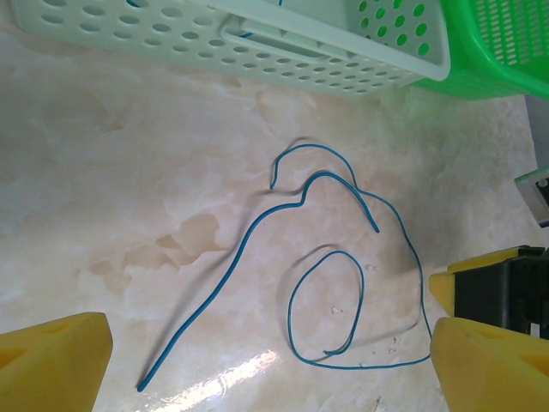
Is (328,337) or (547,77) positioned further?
(547,77)

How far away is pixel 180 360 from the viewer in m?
0.191

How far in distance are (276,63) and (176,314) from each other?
0.160 metres

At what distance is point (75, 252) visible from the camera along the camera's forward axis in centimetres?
16.7

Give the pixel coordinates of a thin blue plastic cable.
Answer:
[227,272]

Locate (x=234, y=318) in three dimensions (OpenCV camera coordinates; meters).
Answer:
(-0.022, 0.069, 0.213)

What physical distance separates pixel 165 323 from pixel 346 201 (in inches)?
6.62

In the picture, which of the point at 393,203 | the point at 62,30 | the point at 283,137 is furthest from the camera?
the point at 393,203

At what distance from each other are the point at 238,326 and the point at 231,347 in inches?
0.51

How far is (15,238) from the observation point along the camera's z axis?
154 mm

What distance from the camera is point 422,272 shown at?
33.0 cm

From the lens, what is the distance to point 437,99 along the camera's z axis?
0.377 meters

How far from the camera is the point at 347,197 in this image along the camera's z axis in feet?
0.922

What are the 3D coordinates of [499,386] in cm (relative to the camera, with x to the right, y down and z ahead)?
(4.8, 3.7, 6.9)

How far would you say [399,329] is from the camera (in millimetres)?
302

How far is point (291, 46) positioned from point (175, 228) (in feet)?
0.416

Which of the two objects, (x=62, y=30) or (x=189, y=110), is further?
(x=189, y=110)

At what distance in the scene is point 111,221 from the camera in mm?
178
